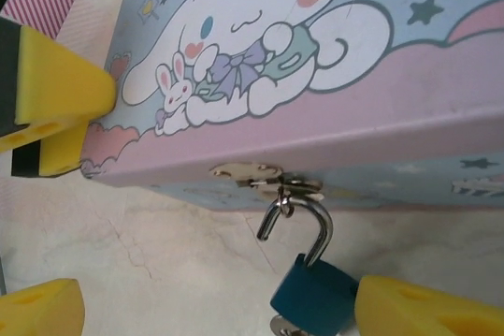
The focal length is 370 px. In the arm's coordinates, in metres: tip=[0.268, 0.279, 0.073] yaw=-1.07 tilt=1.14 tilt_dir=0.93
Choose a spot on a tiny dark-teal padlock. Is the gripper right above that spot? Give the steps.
Tiny dark-teal padlock: at (314, 293)
Going straight down, the gripper lands at: (299, 309)
Gap right in the picture ~ 0.005 m
Gap up in the picture ~ 0.005 m
Picture right, in the arm's axes = (cos(yaw), sin(yaw)) = (cos(-1.07), sin(-1.07)) = (0.480, -0.877)
Picture up, in the arm's axes = (-sin(yaw), cos(yaw)) = (0.877, 0.480)
Move = gap right * picture right + gap up * picture up = 0.005 * (0.480, -0.877) + 0.005 * (0.877, 0.480) = (0.007, -0.002) m
Goal = tip + move = (0.268, 0.279) + (0.007, -0.002) = (0.275, 0.277) m
Length of the move = sqrt(0.007**2 + (-0.002)**2) = 0.007 m
Lined up (within 0.02 m)? 0.007 < 0.02, so yes
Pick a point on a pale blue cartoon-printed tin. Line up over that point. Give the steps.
Pale blue cartoon-printed tin: at (366, 44)
Going straight down, the gripper lands at: (299, 309)
Gap right in the picture ~ 0.053 m
Gap up in the picture ~ 0.041 m
Picture right, in the arm's axes = (cos(yaw), sin(yaw)) = (cos(-1.07), sin(-1.07)) = (0.480, -0.877)
Picture up, in the arm's axes = (-sin(yaw), cos(yaw)) = (0.877, 0.480)
Move = gap right * picture right + gap up * picture up = 0.053 * (0.480, -0.877) + 0.041 * (0.877, 0.480) = (0.061, -0.027) m
Goal = tip + move = (0.268, 0.279) + (0.061, -0.027) = (0.329, 0.252) m
Length of the move = sqrt(0.061**2 + (-0.027)**2) = 0.067 m
Lined up before moving (within 0.02 m)? 0.067 >= 0.02, so no
